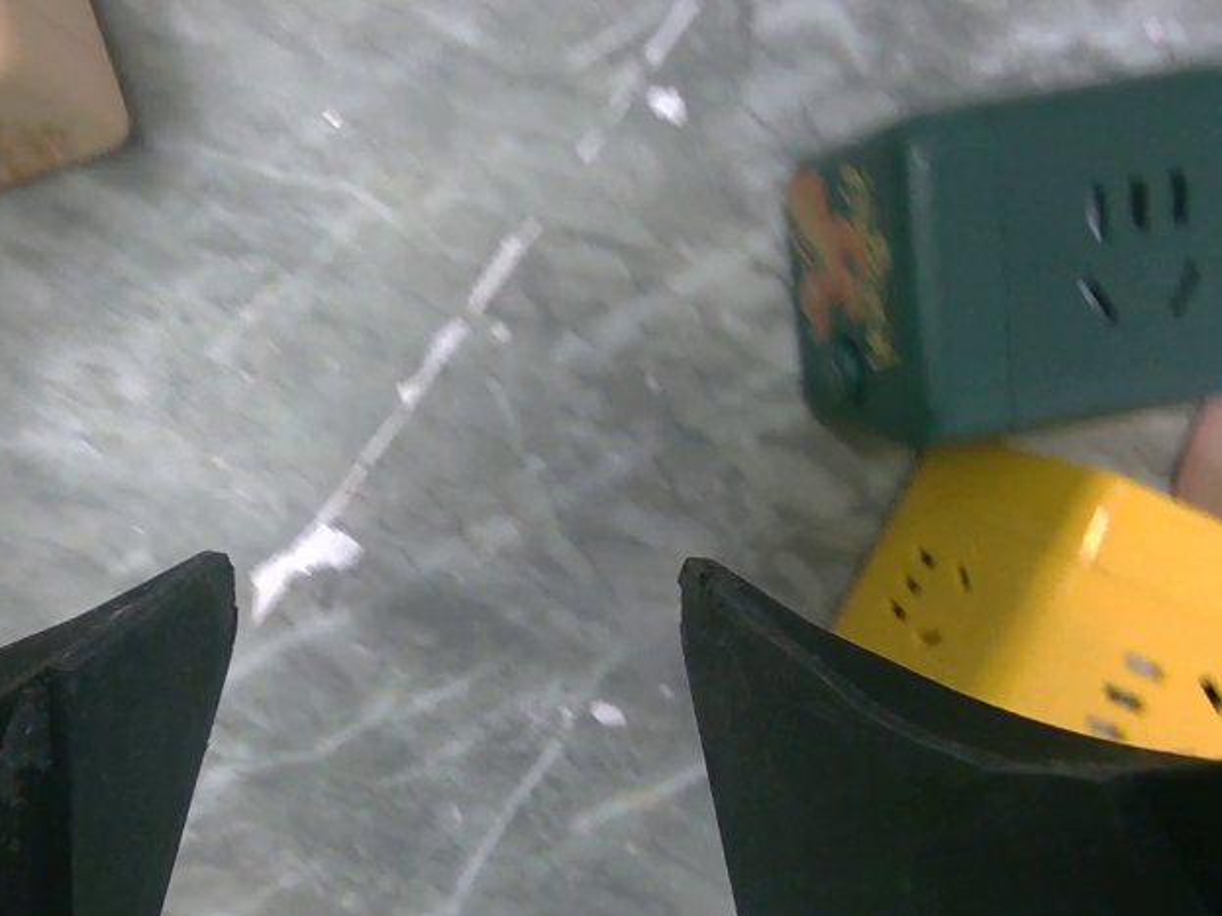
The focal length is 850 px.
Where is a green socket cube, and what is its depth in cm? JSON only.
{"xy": [1022, 234], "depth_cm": 13.4}
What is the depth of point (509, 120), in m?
0.185
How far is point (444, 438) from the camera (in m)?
0.198
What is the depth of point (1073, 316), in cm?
13.6
